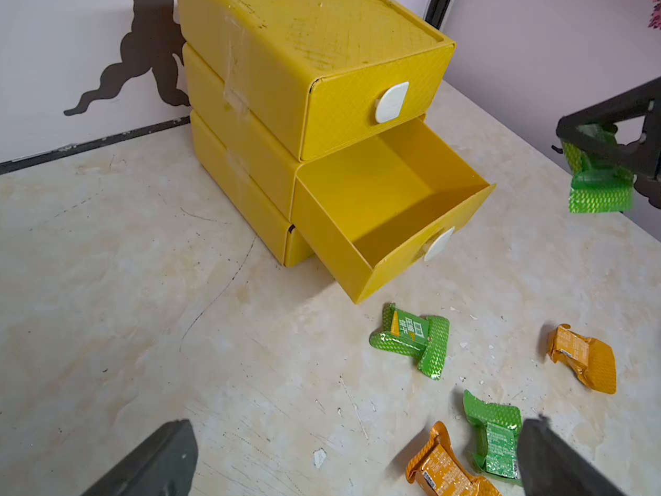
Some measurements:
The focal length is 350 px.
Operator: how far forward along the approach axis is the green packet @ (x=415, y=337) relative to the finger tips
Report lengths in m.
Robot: 0.232
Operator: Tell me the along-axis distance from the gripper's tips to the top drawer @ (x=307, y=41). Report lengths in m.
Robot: 0.255
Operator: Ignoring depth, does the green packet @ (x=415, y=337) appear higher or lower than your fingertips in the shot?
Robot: higher
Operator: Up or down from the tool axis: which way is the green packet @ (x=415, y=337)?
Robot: down
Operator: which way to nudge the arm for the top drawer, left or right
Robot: left
